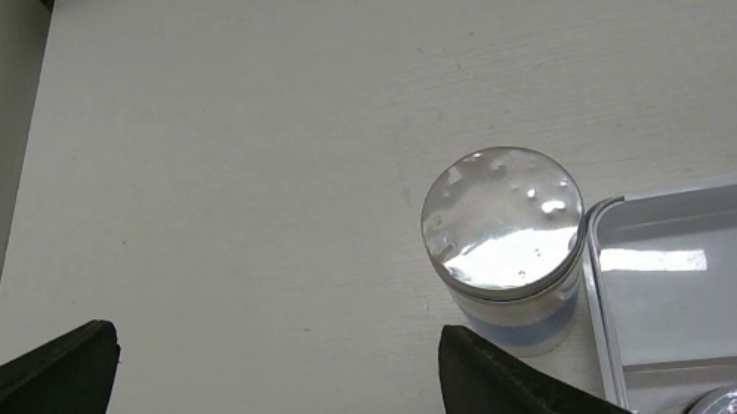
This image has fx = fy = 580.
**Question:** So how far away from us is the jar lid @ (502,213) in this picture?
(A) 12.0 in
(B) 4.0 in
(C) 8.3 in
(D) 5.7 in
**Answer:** C

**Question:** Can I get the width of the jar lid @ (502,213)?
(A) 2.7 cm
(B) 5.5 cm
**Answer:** B

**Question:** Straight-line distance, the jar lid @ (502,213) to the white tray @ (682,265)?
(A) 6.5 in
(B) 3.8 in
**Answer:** A

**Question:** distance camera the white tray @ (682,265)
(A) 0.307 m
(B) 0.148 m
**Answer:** A

